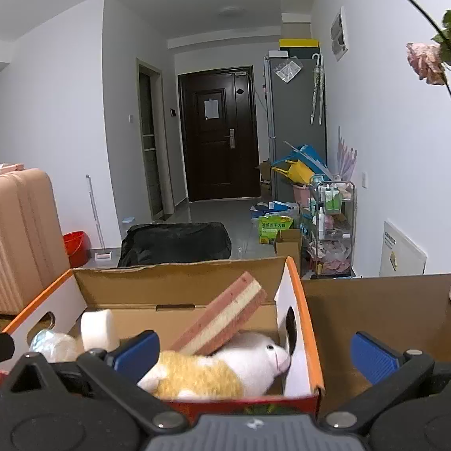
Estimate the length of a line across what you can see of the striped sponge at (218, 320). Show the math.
Actual size ≈ 3.2 cm
Opposite edges: (205, 308), (234, 334)
Size in pixels = √((234 − 205)² + (334 − 308)²) = 39 px
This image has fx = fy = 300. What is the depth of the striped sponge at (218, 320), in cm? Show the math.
Distance = focal length × actual size / size in pixels = 300 × 3.2 / 39 = 24.6 cm
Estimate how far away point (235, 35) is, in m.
3.311
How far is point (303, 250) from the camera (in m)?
2.168
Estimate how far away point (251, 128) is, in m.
4.193
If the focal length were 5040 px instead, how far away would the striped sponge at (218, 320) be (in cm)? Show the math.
Distance = focal length × actual size / size in pixels = 5040 × 3.2 / 39 = 413.5 cm
